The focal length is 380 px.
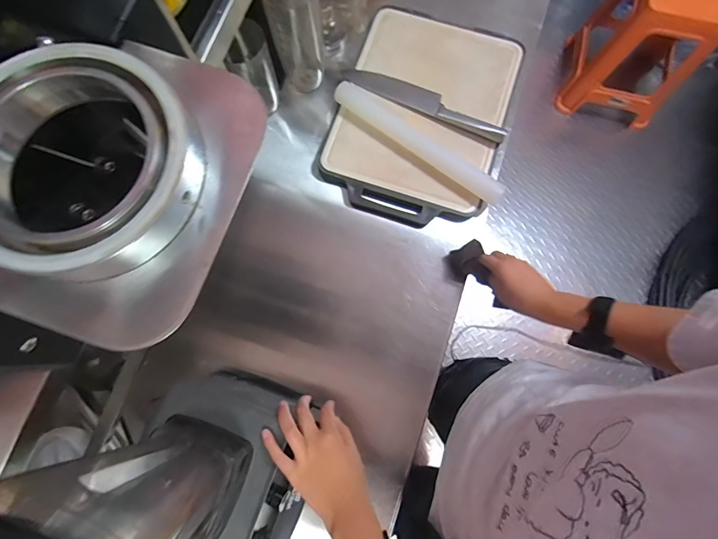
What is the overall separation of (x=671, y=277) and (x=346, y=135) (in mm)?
1378

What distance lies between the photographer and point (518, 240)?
4.827 feet

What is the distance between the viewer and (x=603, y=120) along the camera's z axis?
1.546m

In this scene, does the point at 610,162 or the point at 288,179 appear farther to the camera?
the point at 610,162

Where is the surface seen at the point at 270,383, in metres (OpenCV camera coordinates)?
(-0.157, 0.203, 0.677)

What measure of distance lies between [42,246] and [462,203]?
0.600 meters

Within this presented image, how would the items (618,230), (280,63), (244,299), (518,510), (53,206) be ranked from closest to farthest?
(53,206) → (518,510) → (280,63) → (244,299) → (618,230)

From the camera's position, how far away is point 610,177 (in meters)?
1.518

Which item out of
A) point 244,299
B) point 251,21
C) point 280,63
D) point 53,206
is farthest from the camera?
point 244,299

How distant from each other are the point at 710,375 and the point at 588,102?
5.171 feet

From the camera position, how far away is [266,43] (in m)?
0.618

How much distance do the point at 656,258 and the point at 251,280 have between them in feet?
4.826

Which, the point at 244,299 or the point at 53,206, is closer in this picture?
the point at 53,206

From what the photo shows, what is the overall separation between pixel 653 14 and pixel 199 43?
1.409m

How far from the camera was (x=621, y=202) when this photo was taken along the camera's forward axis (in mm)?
1499

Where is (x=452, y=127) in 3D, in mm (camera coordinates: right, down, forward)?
(172, -260, 696)

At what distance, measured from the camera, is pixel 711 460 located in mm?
212

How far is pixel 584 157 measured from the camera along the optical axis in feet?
5.023

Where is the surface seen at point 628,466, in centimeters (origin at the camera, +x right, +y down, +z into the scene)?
(18.1, 13.2, 25.5)

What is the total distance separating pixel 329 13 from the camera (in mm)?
688

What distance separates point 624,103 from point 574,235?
53.2 centimetres

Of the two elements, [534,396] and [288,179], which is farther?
[288,179]

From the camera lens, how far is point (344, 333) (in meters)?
1.141
